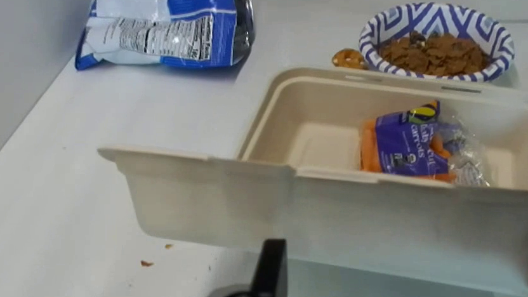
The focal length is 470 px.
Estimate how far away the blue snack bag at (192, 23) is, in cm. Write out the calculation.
Real span ~ 17.3 cm
Edges: (85, 25), (252, 22)
Apparent span = sqrt((252 - 85)**2 + (25 - 22)**2) = 167 px
Distance from the camera = focal length * real span / apparent span = 470 * 17.3 / 167 = 48.7 cm
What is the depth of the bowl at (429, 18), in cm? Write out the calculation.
Real span ~ 15.2 cm
Edges: (360, 35), (514, 46)
Apparent span = sqrt((514 - 360)**2 + (46 - 35)**2) = 154 px
Distance from the camera = focal length * real span / apparent span = 470 * 15.2 / 154 = 46.4 cm
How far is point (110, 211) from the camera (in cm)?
36.9
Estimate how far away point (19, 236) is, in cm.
35.4
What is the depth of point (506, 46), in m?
0.46
